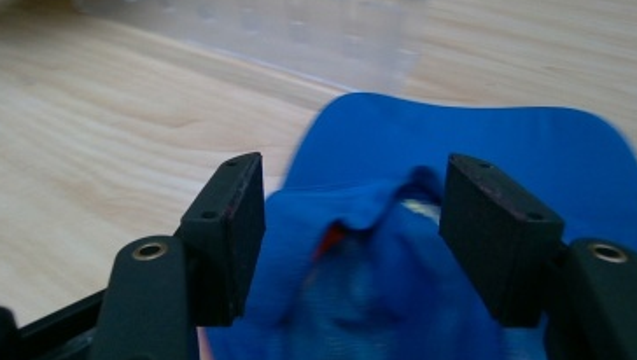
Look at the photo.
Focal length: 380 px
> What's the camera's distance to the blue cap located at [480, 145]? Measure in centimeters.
22.6 cm
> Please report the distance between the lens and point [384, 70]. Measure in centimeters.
24.2 cm
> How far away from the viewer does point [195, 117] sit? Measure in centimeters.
24.9 cm
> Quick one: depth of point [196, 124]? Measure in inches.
9.7 in
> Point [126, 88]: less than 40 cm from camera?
yes
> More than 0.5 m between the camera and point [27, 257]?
no
